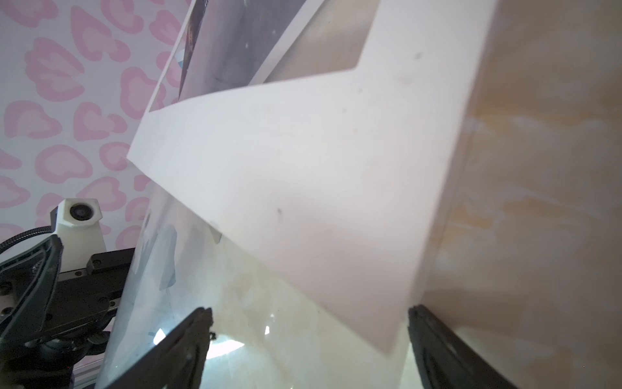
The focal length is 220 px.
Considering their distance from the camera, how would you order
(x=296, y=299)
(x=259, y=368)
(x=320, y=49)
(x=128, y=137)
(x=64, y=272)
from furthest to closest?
(x=128, y=137) > (x=64, y=272) > (x=259, y=368) > (x=296, y=299) > (x=320, y=49)

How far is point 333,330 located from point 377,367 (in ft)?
0.10

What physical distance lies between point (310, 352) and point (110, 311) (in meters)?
0.25

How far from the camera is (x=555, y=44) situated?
0.215 feet

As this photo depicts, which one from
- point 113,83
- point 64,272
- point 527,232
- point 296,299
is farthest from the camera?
point 113,83

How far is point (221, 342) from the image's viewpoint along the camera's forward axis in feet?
0.82

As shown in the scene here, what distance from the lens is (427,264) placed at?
9.1 centimetres

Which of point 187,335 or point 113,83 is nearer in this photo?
point 187,335

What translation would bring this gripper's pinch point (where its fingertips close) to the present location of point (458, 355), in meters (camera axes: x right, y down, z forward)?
(0.047, -0.005, -0.028)

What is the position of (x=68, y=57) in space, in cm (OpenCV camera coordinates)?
(-40.3, -21.6, 36.4)

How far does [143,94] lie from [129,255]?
0.33 metres

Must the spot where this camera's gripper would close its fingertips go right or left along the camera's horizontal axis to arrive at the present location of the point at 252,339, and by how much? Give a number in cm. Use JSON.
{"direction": "left", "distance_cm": 5.0}

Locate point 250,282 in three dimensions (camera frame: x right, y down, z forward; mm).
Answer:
(-54, 75, 202)

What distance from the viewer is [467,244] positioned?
0.266ft

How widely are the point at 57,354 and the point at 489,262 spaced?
0.40 meters

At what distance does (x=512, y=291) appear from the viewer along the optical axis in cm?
7.2

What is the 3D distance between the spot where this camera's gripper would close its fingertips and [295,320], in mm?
68

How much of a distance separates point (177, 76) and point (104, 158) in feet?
0.70

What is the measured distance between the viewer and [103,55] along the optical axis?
387 mm

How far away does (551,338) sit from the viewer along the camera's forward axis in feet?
0.21

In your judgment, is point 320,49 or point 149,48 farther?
point 149,48

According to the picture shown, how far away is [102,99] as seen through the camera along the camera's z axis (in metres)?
0.41

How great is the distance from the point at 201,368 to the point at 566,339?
123 mm

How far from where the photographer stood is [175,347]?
0.07 meters

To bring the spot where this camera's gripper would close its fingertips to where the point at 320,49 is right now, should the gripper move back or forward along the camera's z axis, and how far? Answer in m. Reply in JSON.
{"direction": "forward", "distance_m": 0.036}

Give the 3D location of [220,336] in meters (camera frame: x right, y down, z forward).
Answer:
(-0.103, 0.153, 0.252)

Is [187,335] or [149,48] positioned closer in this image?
[187,335]
